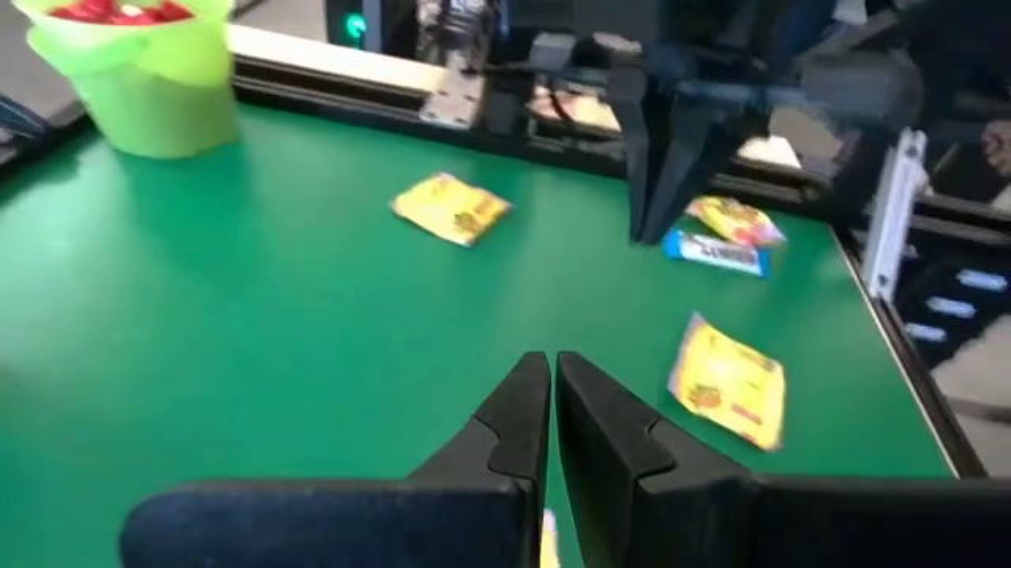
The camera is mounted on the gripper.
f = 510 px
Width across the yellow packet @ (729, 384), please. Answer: 2.9 in
